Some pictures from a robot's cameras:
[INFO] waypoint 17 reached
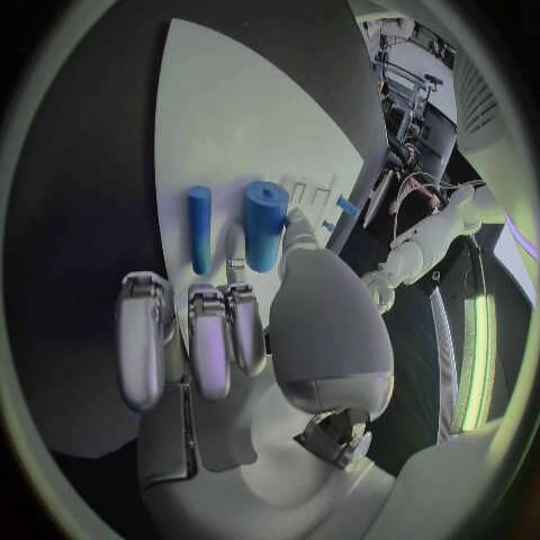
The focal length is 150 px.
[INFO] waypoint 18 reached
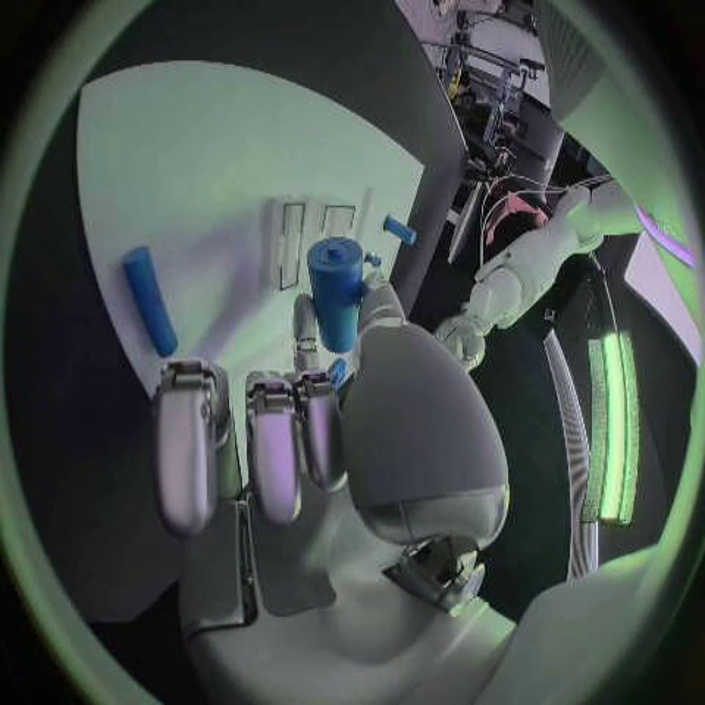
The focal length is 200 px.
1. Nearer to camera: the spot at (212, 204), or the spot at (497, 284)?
spot at (212, 204)
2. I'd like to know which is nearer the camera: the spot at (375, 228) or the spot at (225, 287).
spot at (225, 287)
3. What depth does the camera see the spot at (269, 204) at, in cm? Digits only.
11.5
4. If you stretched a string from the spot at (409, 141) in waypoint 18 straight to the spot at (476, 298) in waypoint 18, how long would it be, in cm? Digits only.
25.9
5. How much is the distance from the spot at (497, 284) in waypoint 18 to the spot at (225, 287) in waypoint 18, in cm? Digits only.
41.9
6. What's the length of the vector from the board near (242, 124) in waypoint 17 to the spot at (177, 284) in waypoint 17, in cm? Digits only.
10.6
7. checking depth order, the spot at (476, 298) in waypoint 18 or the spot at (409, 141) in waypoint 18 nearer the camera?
spot at (409, 141) in waypoint 18
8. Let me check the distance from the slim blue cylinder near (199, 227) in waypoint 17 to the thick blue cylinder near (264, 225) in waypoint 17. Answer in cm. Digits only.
4.7
